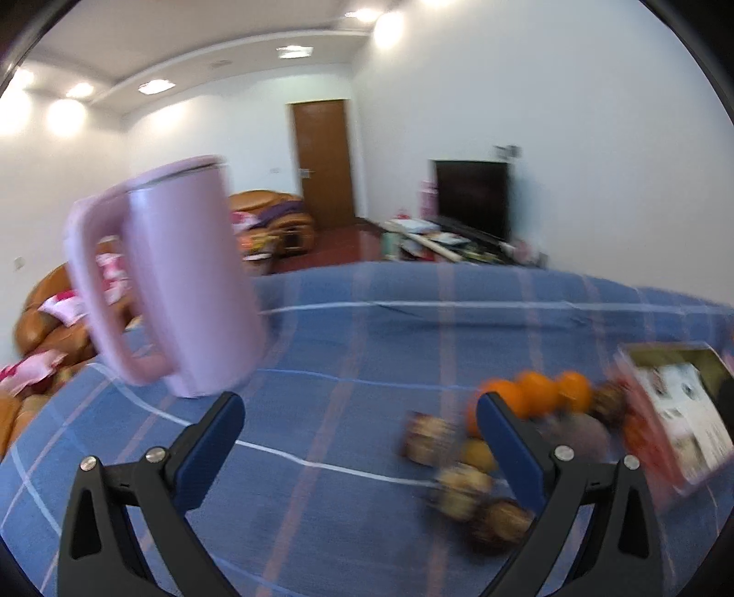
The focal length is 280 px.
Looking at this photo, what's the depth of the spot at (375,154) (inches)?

122.6

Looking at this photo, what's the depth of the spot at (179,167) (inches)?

6.4

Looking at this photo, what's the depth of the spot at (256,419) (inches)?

8.0

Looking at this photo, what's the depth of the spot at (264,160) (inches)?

134.1

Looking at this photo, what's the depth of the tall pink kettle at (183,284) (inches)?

7.7

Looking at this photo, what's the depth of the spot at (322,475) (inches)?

6.2

